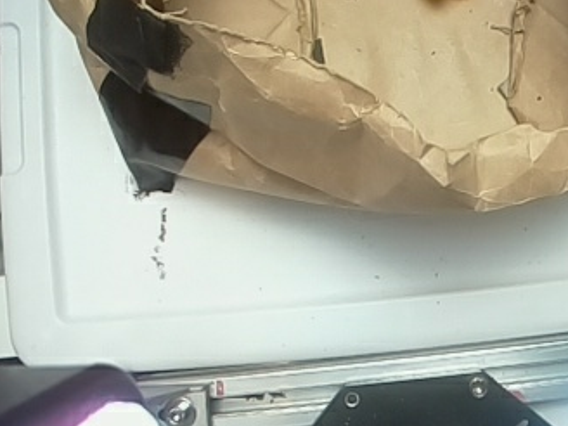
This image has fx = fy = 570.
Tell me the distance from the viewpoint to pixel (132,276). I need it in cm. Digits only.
31
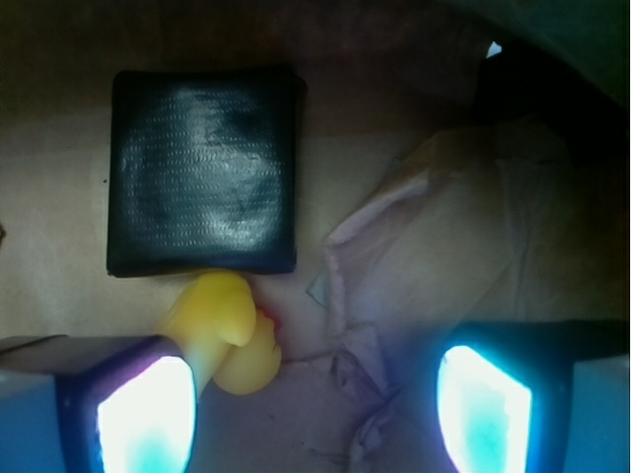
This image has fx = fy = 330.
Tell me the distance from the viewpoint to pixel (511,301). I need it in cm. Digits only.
9
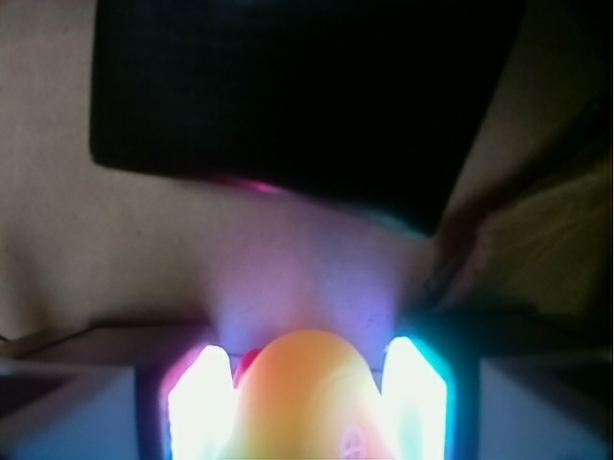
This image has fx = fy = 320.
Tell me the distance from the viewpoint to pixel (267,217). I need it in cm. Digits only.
6
